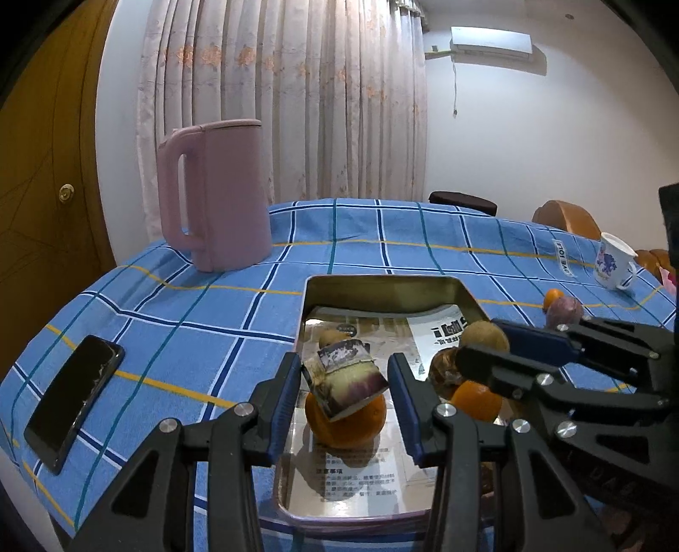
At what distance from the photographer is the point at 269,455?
0.065 m

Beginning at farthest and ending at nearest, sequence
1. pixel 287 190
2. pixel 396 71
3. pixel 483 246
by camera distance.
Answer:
pixel 396 71
pixel 287 190
pixel 483 246

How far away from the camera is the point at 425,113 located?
2.031 m

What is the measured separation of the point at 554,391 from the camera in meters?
0.065

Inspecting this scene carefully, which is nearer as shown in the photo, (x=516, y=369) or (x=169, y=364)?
(x=516, y=369)

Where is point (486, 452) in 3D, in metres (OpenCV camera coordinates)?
(0.046, 0.051, 0.062)

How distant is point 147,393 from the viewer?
158 mm

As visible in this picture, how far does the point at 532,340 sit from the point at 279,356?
0.186 meters

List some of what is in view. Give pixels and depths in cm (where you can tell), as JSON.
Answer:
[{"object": "black phone", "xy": [74, 399]}, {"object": "shiny metal tray", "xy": [382, 289], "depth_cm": 24.7}, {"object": "brown kiwi", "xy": [484, 338], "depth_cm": 11.4}, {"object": "white mug", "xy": [613, 261]}, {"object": "pink jug", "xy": [217, 195], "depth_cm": 30.2}]

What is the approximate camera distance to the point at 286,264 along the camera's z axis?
1.196ft

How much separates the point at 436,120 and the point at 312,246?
8.411ft

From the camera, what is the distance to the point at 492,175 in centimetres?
207.6

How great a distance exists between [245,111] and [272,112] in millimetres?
189

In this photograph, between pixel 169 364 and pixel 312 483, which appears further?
pixel 169 364

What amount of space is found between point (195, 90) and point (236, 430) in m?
1.070

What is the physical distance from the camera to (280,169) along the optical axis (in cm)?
115.1

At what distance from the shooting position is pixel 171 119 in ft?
1.917

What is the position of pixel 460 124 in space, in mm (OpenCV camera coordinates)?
(1177, -1672, 1997)
